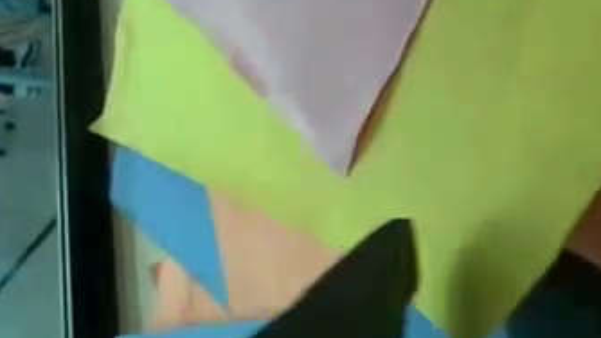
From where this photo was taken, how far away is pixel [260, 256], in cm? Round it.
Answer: 21 centimetres.
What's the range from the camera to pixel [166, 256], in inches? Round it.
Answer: 11 inches.
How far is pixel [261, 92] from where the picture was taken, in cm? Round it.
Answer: 20 centimetres.
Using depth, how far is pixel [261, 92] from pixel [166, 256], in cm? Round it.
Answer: 12 centimetres.
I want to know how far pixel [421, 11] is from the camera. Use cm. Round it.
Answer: 14 centimetres.
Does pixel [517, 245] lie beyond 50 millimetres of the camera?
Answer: Yes.
